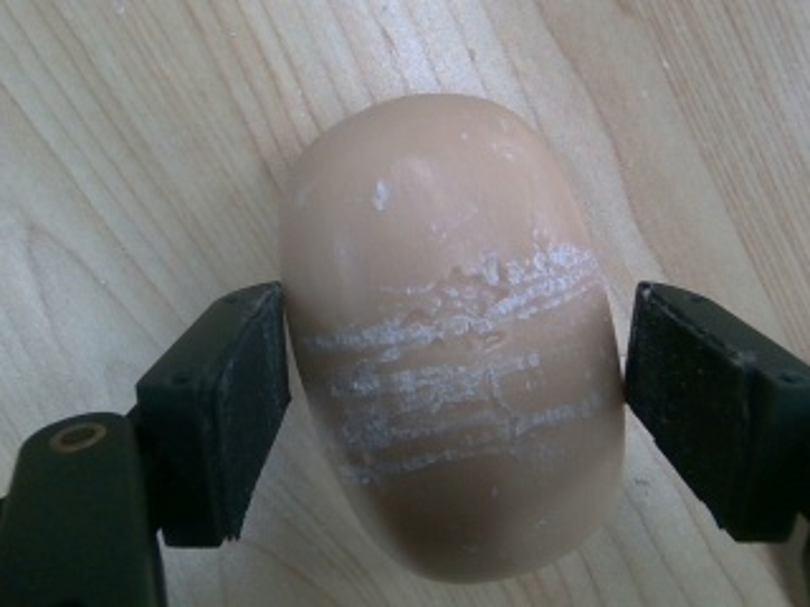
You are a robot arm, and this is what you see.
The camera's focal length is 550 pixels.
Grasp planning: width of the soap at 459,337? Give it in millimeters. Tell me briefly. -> To fit around the soap at 459,337, the fingers should spread 49 millimeters.
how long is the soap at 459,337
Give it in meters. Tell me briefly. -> The span of the soap at 459,337 along its longest direction is 0.075 meters.
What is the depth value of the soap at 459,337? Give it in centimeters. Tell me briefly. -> From where the picture was taken, the soap at 459,337 is about 7.8 centimeters away.
